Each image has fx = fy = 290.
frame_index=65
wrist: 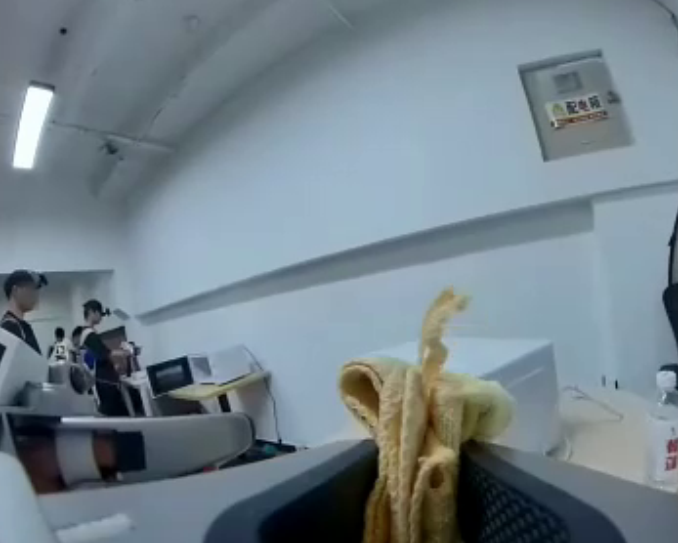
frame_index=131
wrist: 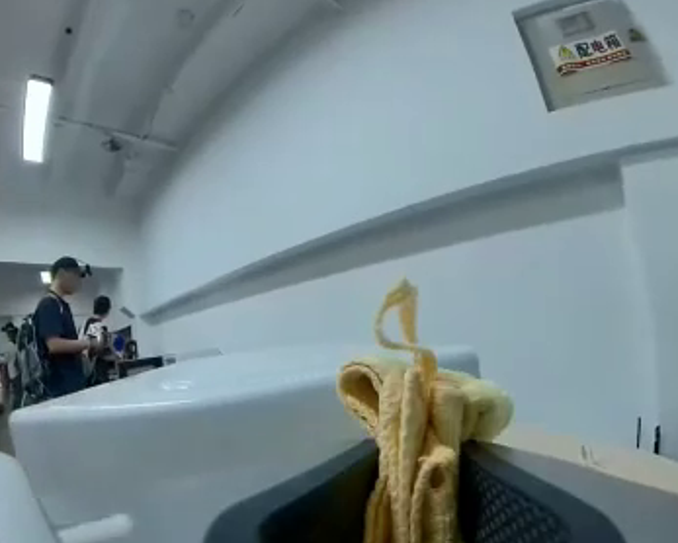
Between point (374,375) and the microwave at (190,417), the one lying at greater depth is the microwave at (190,417).
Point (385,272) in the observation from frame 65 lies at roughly 6 feet from the camera.
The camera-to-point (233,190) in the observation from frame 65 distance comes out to 8 feet.
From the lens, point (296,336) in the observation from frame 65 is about 7 feet away.
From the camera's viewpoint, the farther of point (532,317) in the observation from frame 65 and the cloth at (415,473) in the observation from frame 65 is point (532,317) in the observation from frame 65.
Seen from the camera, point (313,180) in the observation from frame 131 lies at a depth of 5 feet.
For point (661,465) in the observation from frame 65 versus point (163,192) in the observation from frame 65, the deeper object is point (163,192) in the observation from frame 65.
